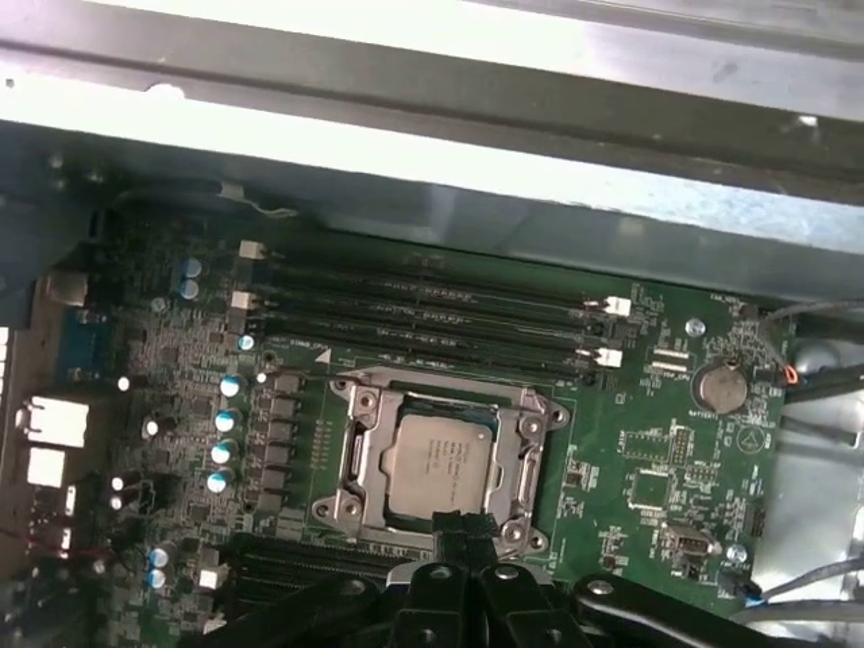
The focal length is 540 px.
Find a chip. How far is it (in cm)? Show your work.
Location: (436, 465)
Opposite edges: (383, 460), (486, 476)
Apparent span = √((486 - 383)² + (476 - 460)²) = 104 px
Actual span ≈ 4.4 cm
Distance from the camera = focal length · actual span / apparent span = 540 · 4.4 / 104 = 22.8 cm
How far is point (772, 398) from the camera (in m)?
0.233
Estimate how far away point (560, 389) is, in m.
0.233
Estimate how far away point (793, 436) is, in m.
0.247
